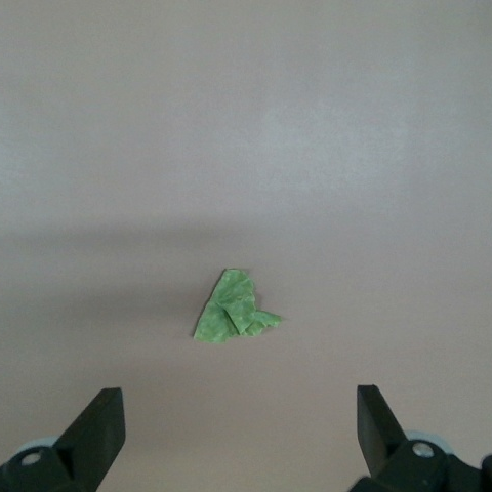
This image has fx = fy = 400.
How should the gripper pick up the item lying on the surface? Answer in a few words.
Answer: Gently, with a light pinch.
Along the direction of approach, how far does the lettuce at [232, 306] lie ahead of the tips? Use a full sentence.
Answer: Looking down the gripper's axis, the fingertips are behind the lettuce at [232, 306] by 391 mm.
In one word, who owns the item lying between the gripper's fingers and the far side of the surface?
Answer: Unknown
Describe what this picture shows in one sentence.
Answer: A small, crumpled green piece that looks like a lettuce leaf or thin cloth lies on a plain pale surface, with two black gripper fingers at the bottom corners.
